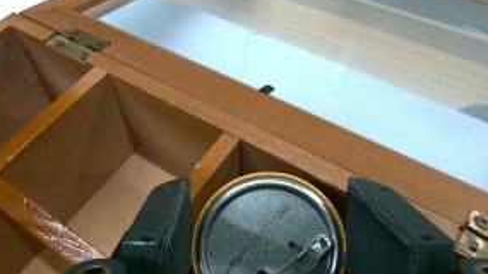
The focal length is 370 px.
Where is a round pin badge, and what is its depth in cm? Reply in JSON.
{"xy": [269, 249], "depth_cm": 9.3}
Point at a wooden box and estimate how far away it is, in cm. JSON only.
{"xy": [36, 132], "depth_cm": 13.4}
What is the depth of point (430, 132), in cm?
18.3
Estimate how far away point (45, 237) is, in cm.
11.1
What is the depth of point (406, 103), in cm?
19.4
